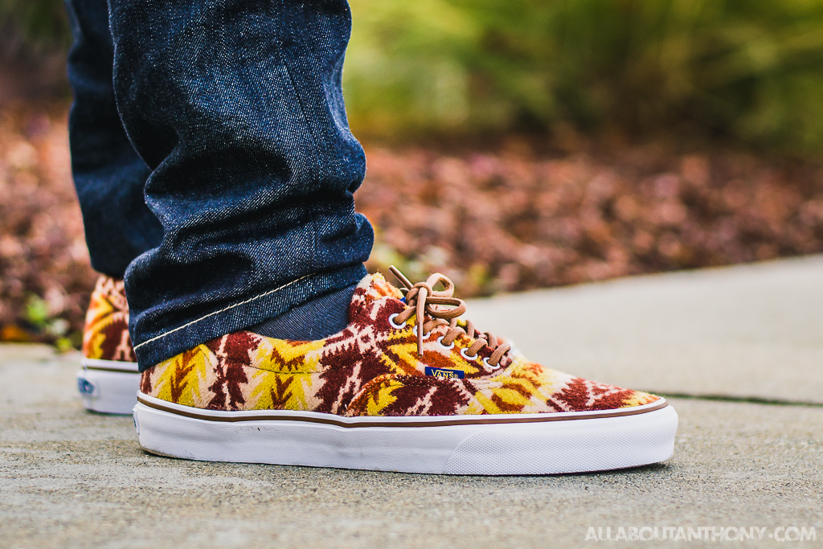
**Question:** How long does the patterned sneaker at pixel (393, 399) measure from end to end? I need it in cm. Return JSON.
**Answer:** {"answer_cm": 28.7}

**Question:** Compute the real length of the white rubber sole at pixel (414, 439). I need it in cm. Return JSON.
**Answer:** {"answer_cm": 28.4}

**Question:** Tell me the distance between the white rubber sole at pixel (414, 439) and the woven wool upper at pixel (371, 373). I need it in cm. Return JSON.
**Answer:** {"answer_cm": 4.2}

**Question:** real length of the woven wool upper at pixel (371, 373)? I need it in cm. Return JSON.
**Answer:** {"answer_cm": 27.5}

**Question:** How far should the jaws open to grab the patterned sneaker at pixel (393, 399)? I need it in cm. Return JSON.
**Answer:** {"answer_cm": 10.5}

